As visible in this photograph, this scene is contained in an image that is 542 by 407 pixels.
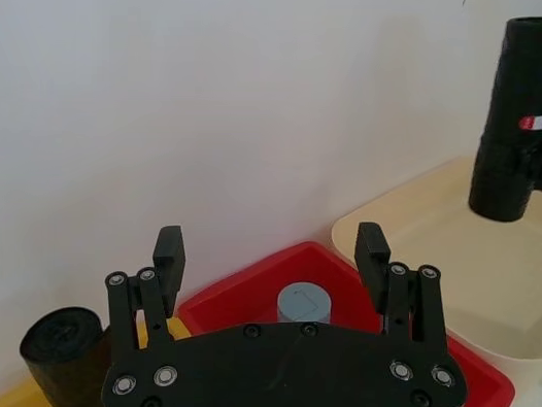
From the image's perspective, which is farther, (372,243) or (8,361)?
(8,361)

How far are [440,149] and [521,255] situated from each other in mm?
173

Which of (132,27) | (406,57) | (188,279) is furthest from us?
(406,57)

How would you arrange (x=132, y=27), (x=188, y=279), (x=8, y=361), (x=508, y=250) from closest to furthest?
(x=132, y=27), (x=8, y=361), (x=188, y=279), (x=508, y=250)

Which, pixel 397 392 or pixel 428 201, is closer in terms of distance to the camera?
pixel 397 392

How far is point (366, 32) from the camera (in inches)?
15.97

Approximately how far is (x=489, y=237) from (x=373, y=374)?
1.758 feet

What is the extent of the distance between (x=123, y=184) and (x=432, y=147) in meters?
0.43

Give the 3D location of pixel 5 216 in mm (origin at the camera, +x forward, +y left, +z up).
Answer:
(279, 186, -9)

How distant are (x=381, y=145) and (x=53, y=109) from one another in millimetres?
366

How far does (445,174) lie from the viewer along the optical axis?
23.32 inches

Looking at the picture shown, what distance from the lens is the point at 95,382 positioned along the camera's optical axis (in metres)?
0.25

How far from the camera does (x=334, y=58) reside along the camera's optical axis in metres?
0.40

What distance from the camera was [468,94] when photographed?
56.7 cm

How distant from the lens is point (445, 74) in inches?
20.35

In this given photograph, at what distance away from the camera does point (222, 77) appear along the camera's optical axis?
0.33m

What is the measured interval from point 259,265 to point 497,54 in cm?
45.0

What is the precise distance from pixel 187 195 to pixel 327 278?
19.0 cm

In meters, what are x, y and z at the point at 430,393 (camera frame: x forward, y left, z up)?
(0.099, -0.038, -0.045)

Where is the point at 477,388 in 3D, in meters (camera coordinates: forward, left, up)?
(0.329, -0.164, -0.147)

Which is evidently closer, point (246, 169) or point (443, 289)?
point (246, 169)

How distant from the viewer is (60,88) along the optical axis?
0.872 ft

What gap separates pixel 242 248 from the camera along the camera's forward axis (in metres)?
0.43
